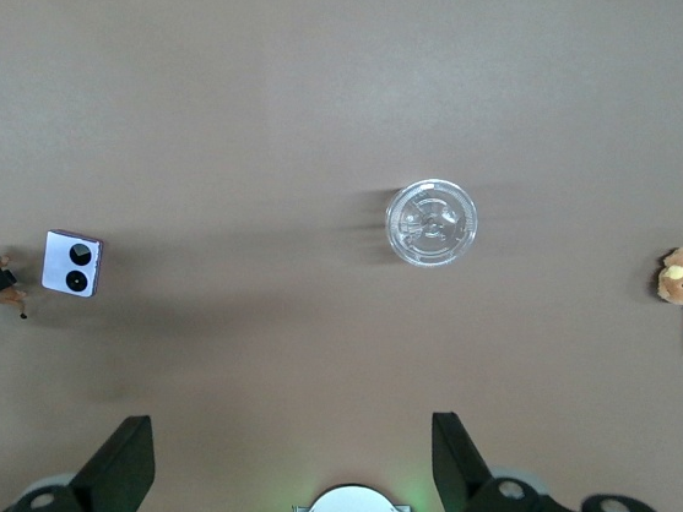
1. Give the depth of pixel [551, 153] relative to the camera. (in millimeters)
637 millimeters
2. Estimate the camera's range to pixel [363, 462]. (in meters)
0.740 meters
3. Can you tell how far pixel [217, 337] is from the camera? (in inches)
27.3 inches
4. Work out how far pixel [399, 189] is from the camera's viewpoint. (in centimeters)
64.7 centimeters
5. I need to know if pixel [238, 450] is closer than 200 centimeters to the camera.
yes
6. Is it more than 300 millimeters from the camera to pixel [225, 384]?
yes
